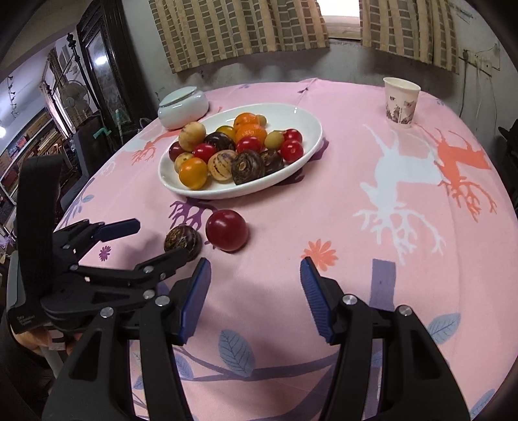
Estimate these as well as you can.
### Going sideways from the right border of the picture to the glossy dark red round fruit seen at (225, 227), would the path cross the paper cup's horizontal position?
Yes.

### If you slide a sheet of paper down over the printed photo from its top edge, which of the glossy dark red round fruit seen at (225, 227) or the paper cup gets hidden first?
The paper cup.

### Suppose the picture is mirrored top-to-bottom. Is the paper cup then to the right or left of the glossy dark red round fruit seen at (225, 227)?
Right.

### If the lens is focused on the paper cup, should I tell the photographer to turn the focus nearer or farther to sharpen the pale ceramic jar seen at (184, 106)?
Farther.

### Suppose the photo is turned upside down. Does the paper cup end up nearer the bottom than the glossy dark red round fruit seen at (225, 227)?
Yes.

